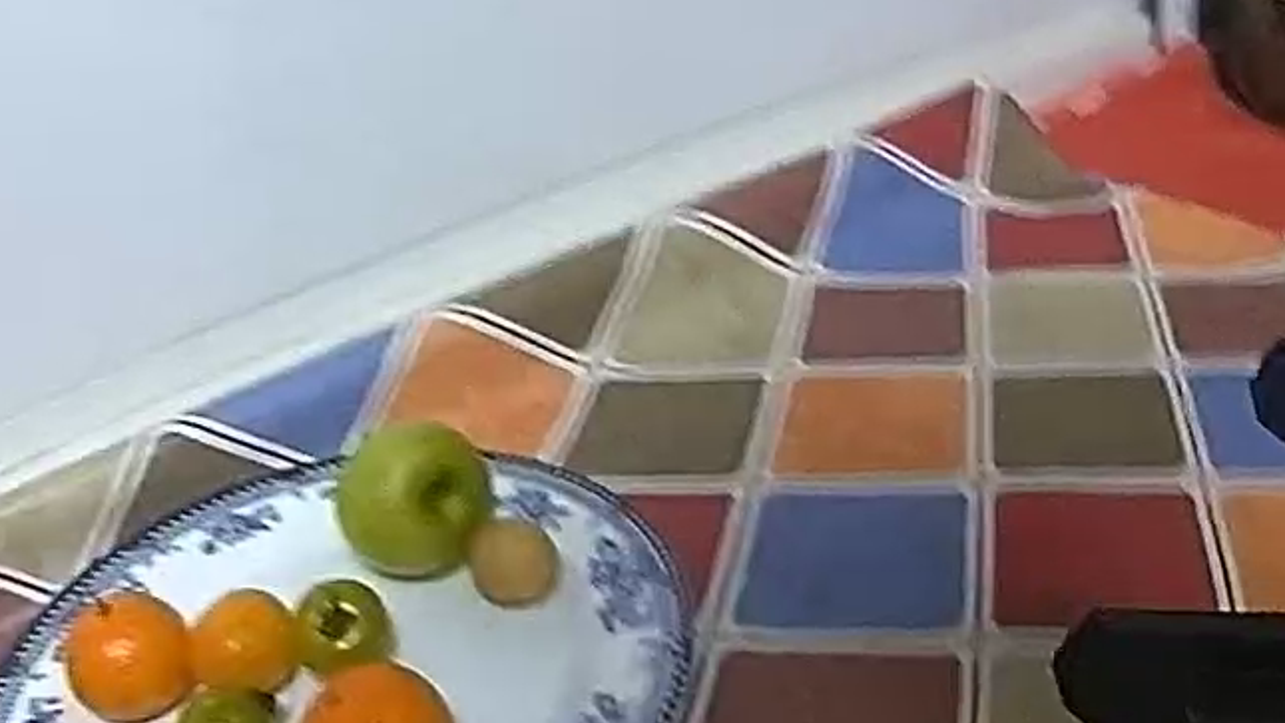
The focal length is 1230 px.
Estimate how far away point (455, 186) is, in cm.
47.9
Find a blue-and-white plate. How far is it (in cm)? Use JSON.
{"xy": [618, 698], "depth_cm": 31.5}
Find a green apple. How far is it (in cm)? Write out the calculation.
Location: (413, 492)
Edge pixels: (340, 462), (475, 535)
Size in pixels = √((475 − 340)² + (535 − 462)²) = 153 px
Real size ≈ 4.7 cm
Distance from the camera = focal length × real size / size in pixels = 1230 × 4.7 / 153 = 37.8 cm
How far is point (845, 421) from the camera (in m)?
0.419
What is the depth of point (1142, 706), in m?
0.124
